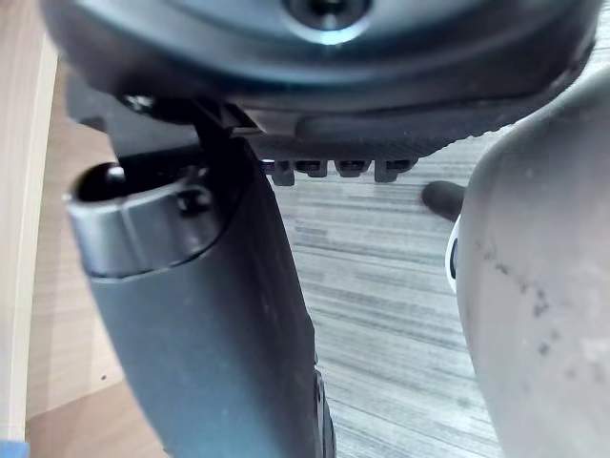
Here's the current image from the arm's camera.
**Question:** Can you tell if pixel (518, 214) is closer to the camera than pixel (375, 359)?
a. Yes
b. No
**Answer:** a.

**Question:** Length of the straight line joining pixel (356, 285) and pixel (518, 214)?
a. 0.535 metres
b. 0.248 metres
**Answer:** a.

**Question:** Estimate how far from the lens pixel (371, 314) is.
a. 0.614 metres
b. 0.403 metres
**Answer:** a.

